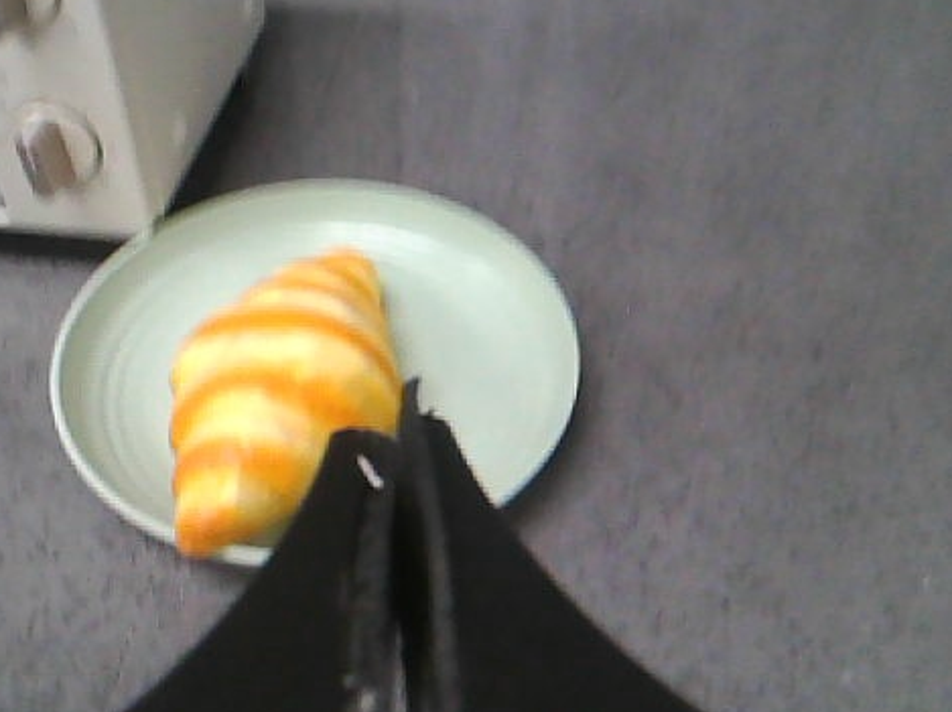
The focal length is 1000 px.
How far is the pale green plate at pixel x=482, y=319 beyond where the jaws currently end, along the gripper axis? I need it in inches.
11.1
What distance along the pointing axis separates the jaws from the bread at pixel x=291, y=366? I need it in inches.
7.7
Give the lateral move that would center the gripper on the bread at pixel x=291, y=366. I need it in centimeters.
3.2 to the left
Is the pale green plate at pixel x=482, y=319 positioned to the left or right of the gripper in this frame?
right
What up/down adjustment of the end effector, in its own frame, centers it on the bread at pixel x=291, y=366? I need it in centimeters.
8.8 down
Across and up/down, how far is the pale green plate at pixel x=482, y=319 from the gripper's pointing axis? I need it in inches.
1.6 to the right, 4.4 down
